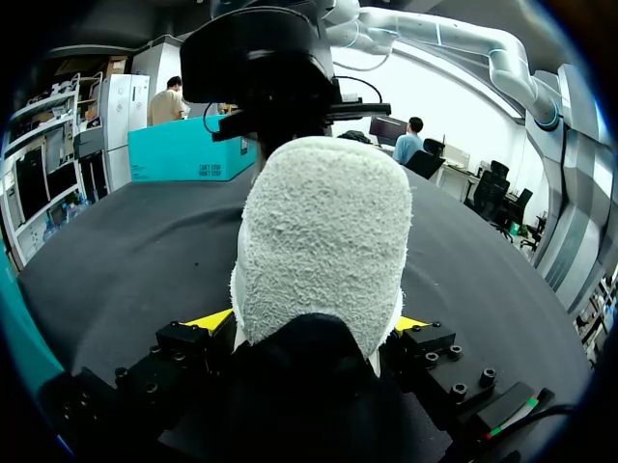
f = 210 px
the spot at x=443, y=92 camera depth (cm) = 222.7
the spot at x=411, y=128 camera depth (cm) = 189.6
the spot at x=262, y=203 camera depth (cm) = 6.3
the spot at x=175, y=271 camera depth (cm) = 15.6
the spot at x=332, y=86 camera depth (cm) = 10.0
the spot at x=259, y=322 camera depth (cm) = 6.6
